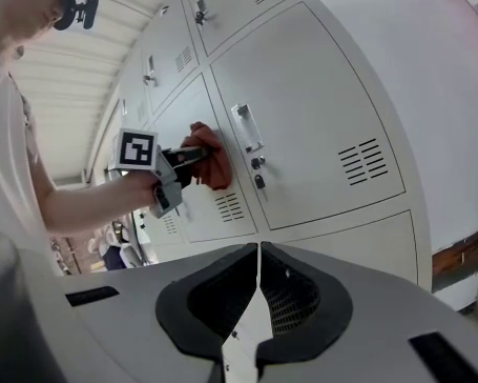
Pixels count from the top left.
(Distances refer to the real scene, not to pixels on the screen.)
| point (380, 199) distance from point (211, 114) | 374 millimeters |
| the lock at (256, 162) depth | 281 millimeters |
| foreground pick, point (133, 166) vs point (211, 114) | point (133, 166) |
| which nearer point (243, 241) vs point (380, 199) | point (380, 199) |
